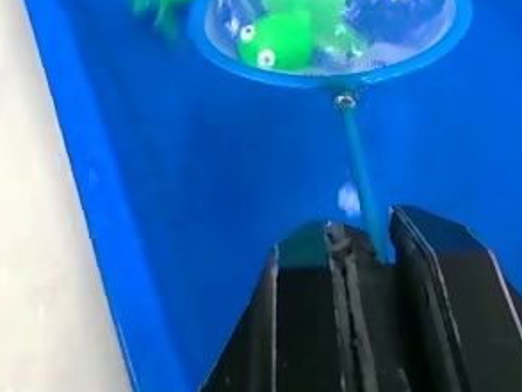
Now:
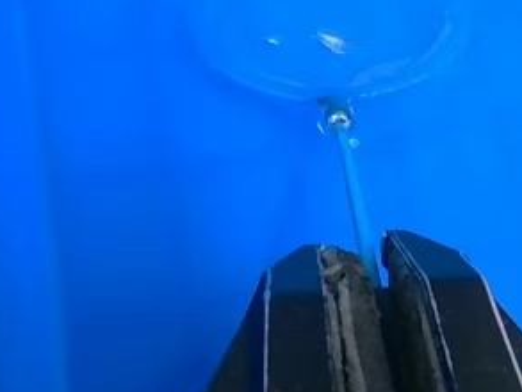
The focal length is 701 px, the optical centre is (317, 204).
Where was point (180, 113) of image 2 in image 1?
[261, 206]
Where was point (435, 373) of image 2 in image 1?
on the gripper
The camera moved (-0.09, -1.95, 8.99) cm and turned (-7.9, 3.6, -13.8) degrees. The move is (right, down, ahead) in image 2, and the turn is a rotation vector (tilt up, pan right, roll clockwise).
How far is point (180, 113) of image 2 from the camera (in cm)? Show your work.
Match in image 1: (261, 206)
Lens distortion: small
With the camera's turn undone = (261, 206) rotated by (7.9, -3.6, 13.8) degrees = (229, 90)
Shift in x = 229 − 180 = 49 px
Pixels from centre = 229 − 317 = -88 px
Depth = (focal length × move right − pixels from centre × move ahead) / shift = (701 × (-0.09) − (-88) × 8.99) / 49 = (-63.09 − (-791.12)) / 49 = 728.03 / 49 = 14.9 cm
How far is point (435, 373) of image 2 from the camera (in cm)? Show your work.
Match in image 1: it moves with the camera, so can't triangulate
Depth ≈ 6.5 cm
